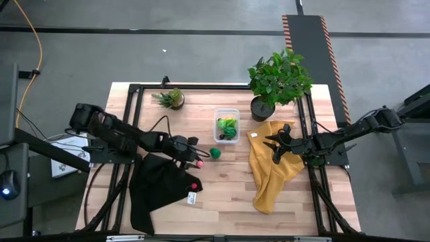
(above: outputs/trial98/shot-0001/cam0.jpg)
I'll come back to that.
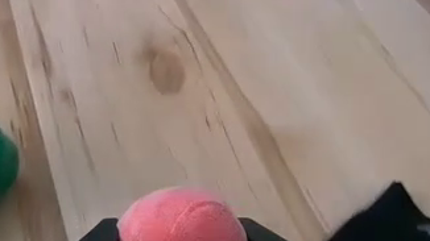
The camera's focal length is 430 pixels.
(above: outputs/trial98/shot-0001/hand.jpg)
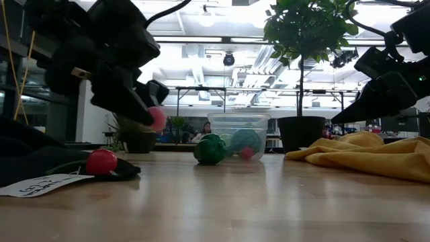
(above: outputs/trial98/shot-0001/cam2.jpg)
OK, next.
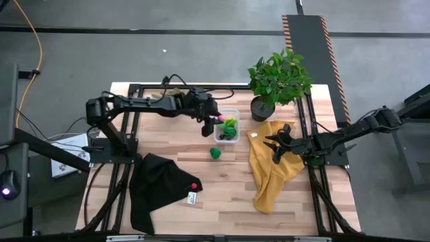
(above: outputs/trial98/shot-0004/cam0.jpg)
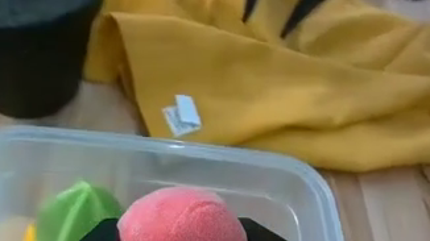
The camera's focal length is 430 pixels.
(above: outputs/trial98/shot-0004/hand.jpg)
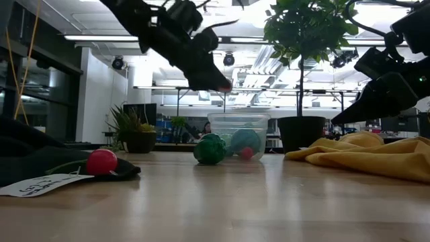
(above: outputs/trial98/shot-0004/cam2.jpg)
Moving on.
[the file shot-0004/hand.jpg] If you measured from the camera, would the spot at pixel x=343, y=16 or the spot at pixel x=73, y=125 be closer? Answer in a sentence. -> Of the two, the spot at pixel x=343, y=16 and the spot at pixel x=73, y=125, the one nearest the camera is the spot at pixel x=73, y=125.
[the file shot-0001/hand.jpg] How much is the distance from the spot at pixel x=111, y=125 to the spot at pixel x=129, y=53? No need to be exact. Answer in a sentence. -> The segment joining the spot at pixel x=111, y=125 and the spot at pixel x=129, y=53 has a length of 45 millimetres.
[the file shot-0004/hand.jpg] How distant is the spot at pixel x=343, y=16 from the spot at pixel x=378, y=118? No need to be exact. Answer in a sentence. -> The vector from the spot at pixel x=378, y=118 to the spot at pixel x=343, y=16 has a length of 119 millimetres.
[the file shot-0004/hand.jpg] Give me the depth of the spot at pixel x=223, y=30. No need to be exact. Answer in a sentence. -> By my estimate, the spot at pixel x=223, y=30 is 351 millimetres from the camera.
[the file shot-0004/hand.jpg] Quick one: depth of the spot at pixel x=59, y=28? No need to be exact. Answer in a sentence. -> In camera coordinates, the spot at pixel x=59, y=28 has a depth of 239 millimetres.
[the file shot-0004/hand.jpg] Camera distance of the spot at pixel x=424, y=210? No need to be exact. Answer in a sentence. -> The camera is separated from the spot at pixel x=424, y=210 by 321 millimetres.
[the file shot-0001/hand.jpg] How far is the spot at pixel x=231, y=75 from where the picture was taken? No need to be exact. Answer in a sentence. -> The distance from the camera to the spot at pixel x=231, y=75 is 218 millimetres.
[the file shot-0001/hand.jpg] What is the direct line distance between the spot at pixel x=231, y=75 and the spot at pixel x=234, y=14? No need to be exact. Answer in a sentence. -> The vector from the spot at pixel x=231, y=75 to the spot at pixel x=234, y=14 has a length of 43 millimetres.
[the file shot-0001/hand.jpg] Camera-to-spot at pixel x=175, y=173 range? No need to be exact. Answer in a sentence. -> The z-distance from the camera to the spot at pixel x=175, y=173 is 181 millimetres.
